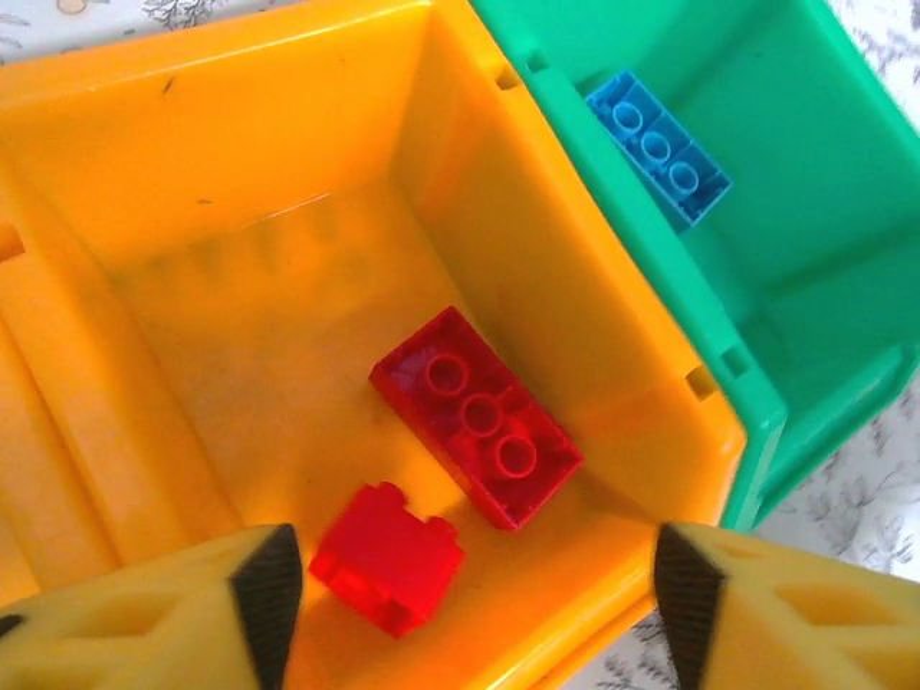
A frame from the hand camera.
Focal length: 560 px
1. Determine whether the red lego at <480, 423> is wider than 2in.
no
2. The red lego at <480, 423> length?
approx. 2.5in
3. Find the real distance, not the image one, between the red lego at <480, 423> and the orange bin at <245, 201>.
approx. 3.9in
